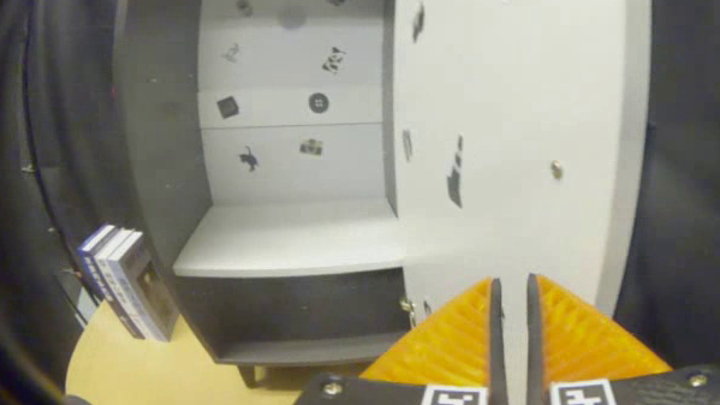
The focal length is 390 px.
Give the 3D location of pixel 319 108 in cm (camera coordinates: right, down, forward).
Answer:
(-8.4, -19.8, 74.1)

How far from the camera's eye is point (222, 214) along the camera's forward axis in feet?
2.396

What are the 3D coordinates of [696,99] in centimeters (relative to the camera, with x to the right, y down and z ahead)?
(78.4, -25.9, 64.9)

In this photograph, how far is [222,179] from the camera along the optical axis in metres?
0.773

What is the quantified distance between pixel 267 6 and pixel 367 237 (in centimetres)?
50.6

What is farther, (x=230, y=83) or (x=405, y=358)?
(x=230, y=83)

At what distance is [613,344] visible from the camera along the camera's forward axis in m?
0.089

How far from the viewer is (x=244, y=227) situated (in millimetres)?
660

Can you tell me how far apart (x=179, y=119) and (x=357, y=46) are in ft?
1.216

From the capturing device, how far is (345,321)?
0.687 metres

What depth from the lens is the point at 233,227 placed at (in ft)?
2.178

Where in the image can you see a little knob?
[557, 168]

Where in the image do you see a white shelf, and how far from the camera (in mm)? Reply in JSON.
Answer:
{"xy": [287, 243], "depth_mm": 601}

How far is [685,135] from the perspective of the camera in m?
0.708

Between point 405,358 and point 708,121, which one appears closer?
point 405,358

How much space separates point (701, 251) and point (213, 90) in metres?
1.200

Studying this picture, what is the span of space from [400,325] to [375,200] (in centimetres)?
27.9

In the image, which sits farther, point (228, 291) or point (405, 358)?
point (228, 291)

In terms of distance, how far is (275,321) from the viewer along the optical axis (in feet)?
2.279

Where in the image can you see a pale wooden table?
[154,400]

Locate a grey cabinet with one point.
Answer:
(154,76)
